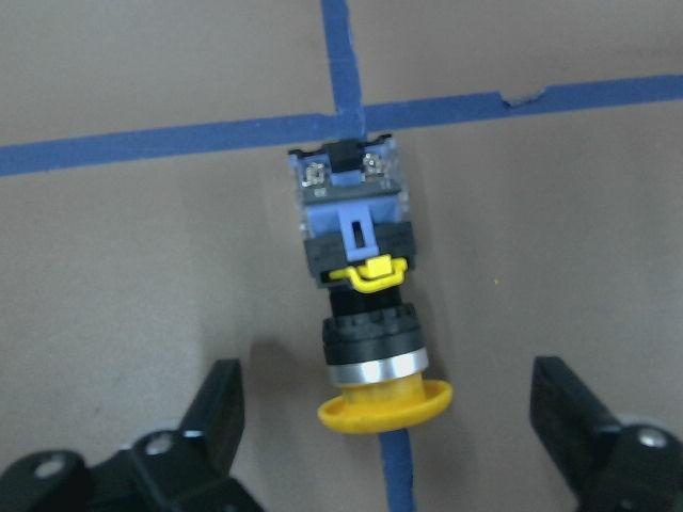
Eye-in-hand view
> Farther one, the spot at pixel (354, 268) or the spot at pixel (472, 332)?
the spot at pixel (472, 332)
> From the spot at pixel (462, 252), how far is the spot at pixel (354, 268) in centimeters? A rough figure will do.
approximately 6 centimetres
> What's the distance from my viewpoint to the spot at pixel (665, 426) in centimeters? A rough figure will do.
approximately 17 centimetres
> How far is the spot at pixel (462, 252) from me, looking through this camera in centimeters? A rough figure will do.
approximately 17 centimetres
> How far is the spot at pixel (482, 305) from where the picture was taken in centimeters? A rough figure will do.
approximately 17 centimetres
